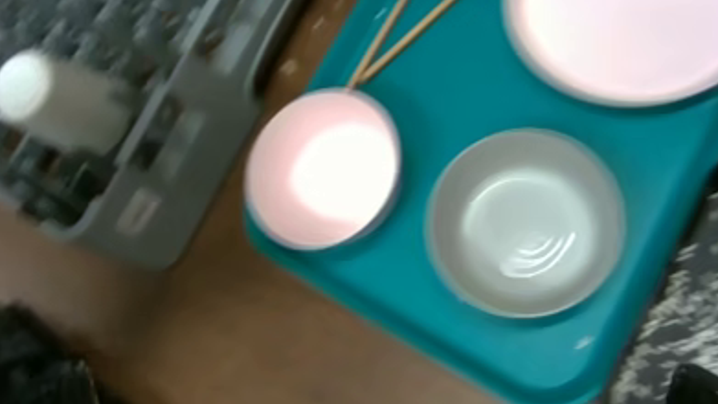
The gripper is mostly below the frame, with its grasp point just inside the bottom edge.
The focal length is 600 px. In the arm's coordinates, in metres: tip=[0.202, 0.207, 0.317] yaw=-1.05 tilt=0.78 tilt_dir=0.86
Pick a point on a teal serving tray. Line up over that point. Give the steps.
Teal serving tray: pixel (458, 89)
Where the gripper would land: (531, 373)
Gap right in the image ≈ -0.044 m
Gap up in the image ≈ 0.212 m
Image right, in the arm's axes = (cos(yaw), sin(yaw)) = (cos(-1.05), sin(-1.05)) = (0.498, -0.867)
Image up, in the arm's axes = (-sin(yaw), cos(yaw)) = (0.867, 0.498)
Move = gap right · image right + gap up · image up = -0.044 · (0.498, -0.867) + 0.212 · (0.867, 0.498) = (0.162, 0.144) m
Goal = tip + move = (0.202, 0.207) + (0.162, 0.144) = (0.364, 0.351) m
Length of the move = √(0.162² + 0.144²) = 0.217 m
Lined up before the move (within 0.02 m)? 0.217 ≥ 0.02, so no
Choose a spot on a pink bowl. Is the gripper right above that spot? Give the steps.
Pink bowl: pixel (322, 162)
Where the gripper would land: (531, 373)
Gap right in the image ≈ -0.147 m
Gap up in the image ≈ 0.154 m
Image right, in the arm's axes = (cos(yaw), sin(yaw)) = (cos(-1.05), sin(-1.05)) = (0.498, -0.867)
Image up, in the arm's axes = (-sin(yaw), cos(yaw)) = (0.867, 0.498)
Move = gap right · image right + gap up · image up = -0.147 · (0.498, -0.867) + 0.154 · (0.867, 0.498) = (0.060, 0.204) m
Goal = tip + move = (0.202, 0.207) + (0.060, 0.204) = (0.262, 0.411) m
Length of the move = √(0.060² + 0.204²) = 0.213 m
Lined up (within 0.02 m)? 0.213 ≥ 0.02, so no
